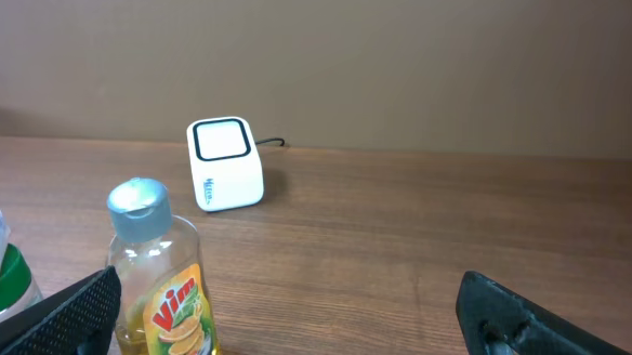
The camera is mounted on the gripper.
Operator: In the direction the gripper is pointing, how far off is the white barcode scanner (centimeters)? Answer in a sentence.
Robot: Measured along the approach axis, the fingertips are short of the white barcode scanner by 35.3 centimeters.
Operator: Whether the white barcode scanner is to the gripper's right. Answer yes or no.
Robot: No
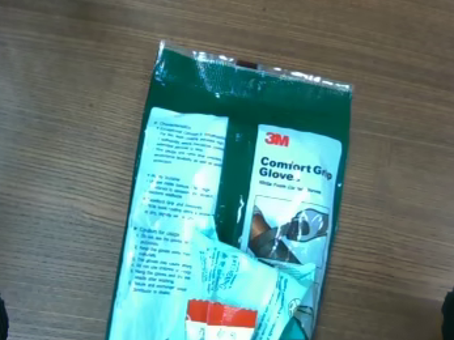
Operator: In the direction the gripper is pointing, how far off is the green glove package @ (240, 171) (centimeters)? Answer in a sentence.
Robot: Measured along the approach axis, the fingertips are short of the green glove package by 16.8 centimeters.
